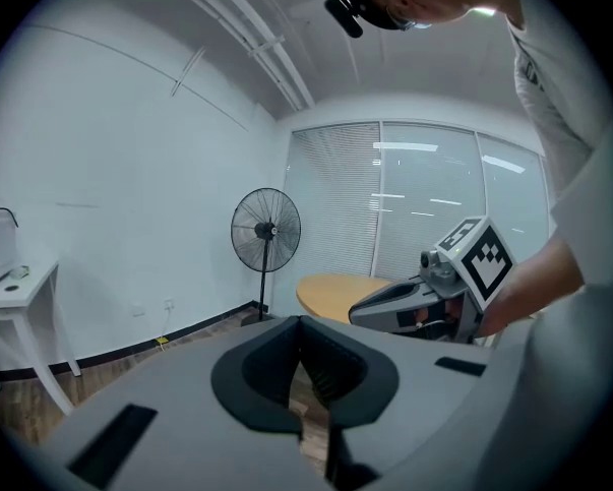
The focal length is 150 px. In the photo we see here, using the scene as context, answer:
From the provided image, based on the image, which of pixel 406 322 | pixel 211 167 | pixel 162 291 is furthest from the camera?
pixel 211 167

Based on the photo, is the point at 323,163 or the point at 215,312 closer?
the point at 215,312

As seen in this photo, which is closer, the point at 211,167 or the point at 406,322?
the point at 406,322

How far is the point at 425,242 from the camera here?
1.293 meters

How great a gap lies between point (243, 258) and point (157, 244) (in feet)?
2.394

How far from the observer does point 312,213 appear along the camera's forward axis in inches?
68.21

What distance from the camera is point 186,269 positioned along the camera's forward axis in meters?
1.132

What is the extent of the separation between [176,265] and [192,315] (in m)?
0.535

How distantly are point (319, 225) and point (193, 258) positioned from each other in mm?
1320

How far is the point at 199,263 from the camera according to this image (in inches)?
49.19

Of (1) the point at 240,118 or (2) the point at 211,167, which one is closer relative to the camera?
(2) the point at 211,167

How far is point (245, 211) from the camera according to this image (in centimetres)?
133.4

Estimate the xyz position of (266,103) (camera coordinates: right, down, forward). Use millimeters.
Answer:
(-540, -2015, 1656)

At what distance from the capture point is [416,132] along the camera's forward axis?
126.0 cm

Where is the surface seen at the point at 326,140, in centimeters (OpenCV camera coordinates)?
(25.6, -127.3, 164.7)

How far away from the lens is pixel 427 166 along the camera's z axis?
125.0 centimetres

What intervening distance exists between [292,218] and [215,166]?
0.923m

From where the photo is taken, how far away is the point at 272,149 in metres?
1.923

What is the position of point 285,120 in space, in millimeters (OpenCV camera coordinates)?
(-296, -1826, 1855)

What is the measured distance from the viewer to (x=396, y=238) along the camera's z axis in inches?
55.06

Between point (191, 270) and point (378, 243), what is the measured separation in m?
1.799

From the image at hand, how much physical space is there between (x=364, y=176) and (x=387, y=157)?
33.9 centimetres

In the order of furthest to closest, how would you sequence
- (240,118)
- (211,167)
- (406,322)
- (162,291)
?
(240,118)
(211,167)
(162,291)
(406,322)
